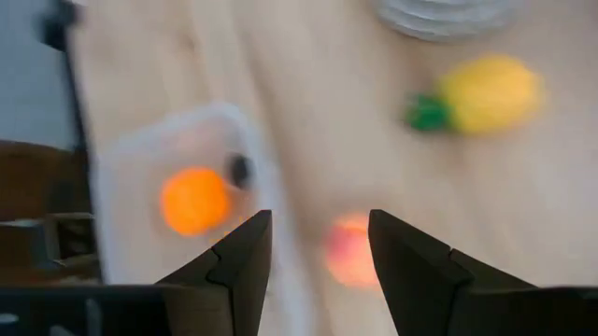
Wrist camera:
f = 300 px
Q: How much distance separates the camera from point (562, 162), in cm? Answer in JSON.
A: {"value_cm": 20.6}
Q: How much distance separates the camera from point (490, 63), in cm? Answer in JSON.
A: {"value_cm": 18.7}
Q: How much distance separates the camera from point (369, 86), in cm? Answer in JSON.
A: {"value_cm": 24.9}
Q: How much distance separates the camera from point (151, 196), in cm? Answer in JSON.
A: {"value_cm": 29.7}
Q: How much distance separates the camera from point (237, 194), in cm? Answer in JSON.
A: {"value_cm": 27.0}
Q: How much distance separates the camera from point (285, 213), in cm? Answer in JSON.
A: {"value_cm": 25.7}
